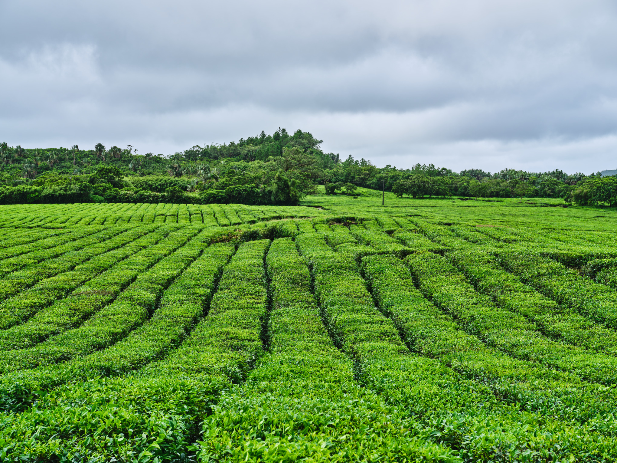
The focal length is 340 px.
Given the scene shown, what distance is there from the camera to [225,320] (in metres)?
20.3

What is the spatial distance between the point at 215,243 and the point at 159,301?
18.1 m

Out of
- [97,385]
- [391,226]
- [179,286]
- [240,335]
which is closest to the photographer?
[97,385]

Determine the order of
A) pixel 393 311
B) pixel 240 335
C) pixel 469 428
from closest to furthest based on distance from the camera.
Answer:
pixel 469 428 → pixel 240 335 → pixel 393 311

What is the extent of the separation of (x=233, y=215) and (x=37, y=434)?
2327 inches

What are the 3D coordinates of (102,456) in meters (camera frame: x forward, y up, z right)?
(6.92, -4.59, -4.19)

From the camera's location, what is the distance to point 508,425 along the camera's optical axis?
29.6ft

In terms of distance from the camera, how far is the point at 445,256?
31062 millimetres

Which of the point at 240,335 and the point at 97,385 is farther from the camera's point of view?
the point at 240,335

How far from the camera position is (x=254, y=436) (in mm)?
7496

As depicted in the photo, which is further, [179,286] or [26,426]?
[179,286]

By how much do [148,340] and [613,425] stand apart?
18607 mm

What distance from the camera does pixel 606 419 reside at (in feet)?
32.5

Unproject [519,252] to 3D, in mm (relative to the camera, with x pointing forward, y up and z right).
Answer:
(28797, -1784, 17927)

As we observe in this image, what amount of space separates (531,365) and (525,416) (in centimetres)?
493

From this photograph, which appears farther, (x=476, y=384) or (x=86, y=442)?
(x=476, y=384)

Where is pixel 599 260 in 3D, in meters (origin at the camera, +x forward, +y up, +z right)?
(24.70, -2.10, 21.15)

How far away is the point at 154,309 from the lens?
22719 millimetres

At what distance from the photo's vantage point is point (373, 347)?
1688 cm

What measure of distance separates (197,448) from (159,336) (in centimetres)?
1189

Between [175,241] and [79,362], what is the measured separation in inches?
1089

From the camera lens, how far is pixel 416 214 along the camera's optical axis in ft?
224

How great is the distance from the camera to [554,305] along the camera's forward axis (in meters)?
20.7
